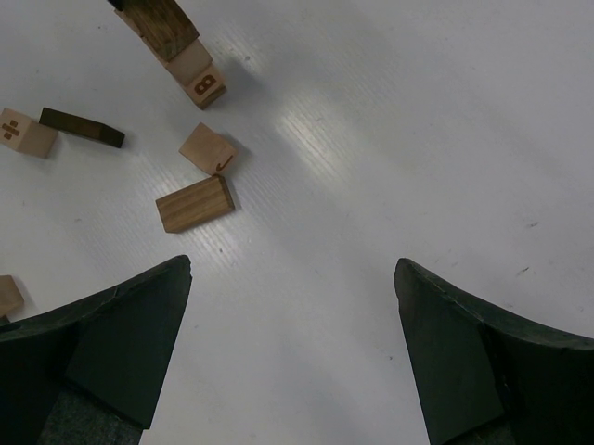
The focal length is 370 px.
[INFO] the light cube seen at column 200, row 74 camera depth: 27 cm.
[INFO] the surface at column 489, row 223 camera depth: 28 cm.
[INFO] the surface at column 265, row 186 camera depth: 31 cm.
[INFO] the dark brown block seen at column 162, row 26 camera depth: 23 cm.
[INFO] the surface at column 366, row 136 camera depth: 30 cm.
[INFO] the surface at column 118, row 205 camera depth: 32 cm.
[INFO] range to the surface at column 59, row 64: 34 cm.
